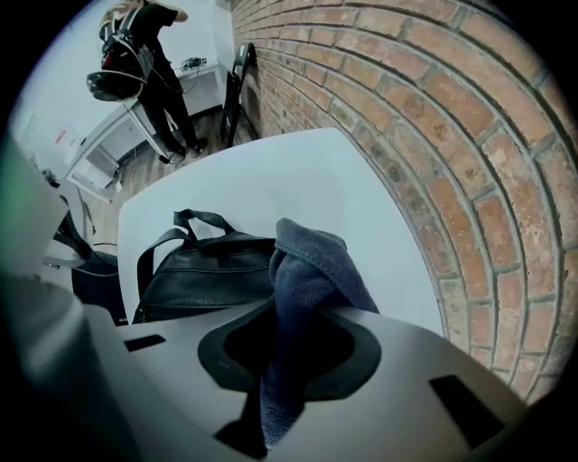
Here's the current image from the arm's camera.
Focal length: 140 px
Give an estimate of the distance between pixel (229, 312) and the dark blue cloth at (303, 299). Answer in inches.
That's roughly 1.9 in.
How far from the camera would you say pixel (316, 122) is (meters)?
Around 0.369 m.
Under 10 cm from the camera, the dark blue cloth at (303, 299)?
Yes.
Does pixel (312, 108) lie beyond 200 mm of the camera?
Yes.
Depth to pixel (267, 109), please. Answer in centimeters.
Looks like 69.0 cm.
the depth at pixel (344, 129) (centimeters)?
The depth is 28.8 cm.
